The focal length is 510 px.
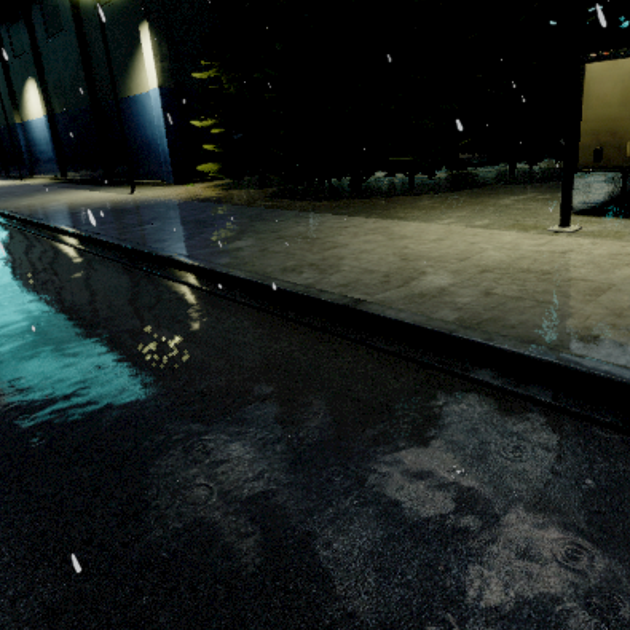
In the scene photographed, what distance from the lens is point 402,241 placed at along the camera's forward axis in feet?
34.7

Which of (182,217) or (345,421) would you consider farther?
(182,217)

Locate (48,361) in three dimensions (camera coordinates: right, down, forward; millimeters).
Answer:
(-3545, 607, 6861)

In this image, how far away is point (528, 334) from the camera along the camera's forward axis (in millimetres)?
5755

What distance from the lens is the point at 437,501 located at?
12.4ft

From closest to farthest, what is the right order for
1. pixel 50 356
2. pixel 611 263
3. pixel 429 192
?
pixel 50 356 → pixel 611 263 → pixel 429 192

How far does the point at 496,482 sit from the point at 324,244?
7.58 meters

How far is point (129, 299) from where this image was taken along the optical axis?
364 inches

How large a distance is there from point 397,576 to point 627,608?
49.9 inches

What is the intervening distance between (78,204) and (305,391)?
20391 millimetres

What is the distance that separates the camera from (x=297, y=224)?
44.3 feet

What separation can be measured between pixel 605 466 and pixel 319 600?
2447mm

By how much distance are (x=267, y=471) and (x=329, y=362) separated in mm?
2036

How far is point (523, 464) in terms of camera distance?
4.09 metres

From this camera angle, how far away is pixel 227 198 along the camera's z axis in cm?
2132

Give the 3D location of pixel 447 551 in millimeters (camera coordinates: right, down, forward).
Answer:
(860, 1525, 3366)

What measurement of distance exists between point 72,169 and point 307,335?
4201 centimetres

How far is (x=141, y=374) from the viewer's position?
20.5 feet

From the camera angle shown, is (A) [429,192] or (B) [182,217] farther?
(A) [429,192]

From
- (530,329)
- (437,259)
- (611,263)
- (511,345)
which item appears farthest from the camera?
(437,259)

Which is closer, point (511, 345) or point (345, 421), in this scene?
point (345, 421)

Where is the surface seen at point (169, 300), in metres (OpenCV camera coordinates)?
(-2.53, -0.26, 8.94)

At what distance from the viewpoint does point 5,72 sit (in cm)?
4687
